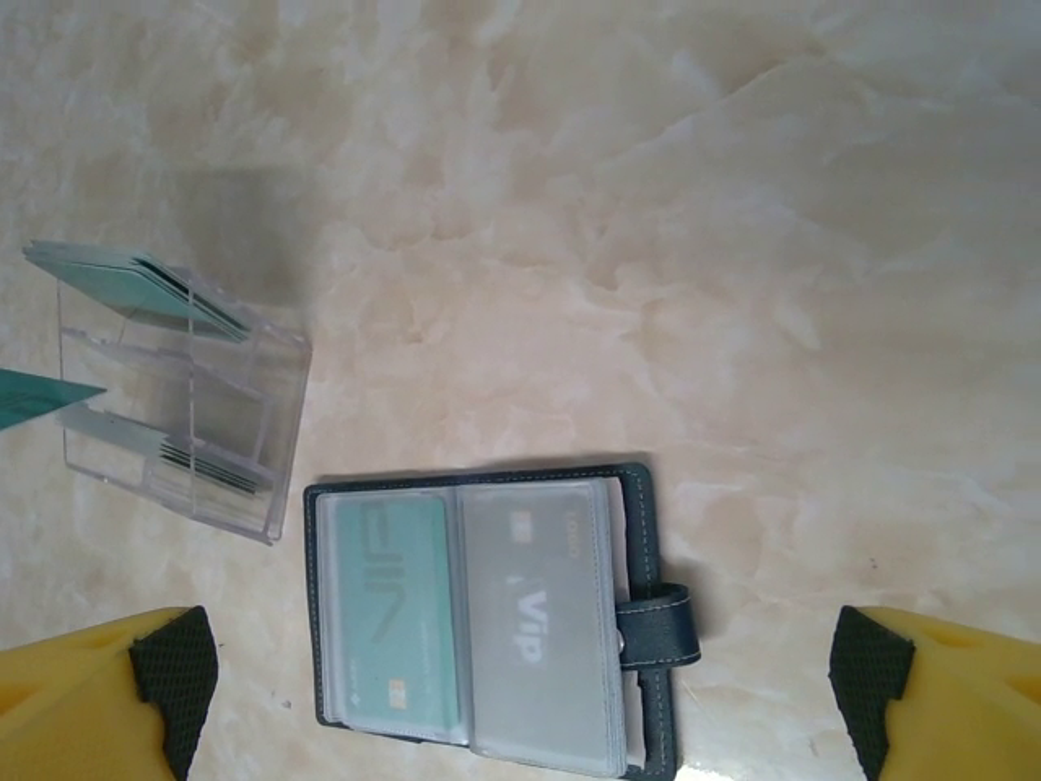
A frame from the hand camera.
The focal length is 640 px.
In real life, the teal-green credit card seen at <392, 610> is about 9.3 cm long.
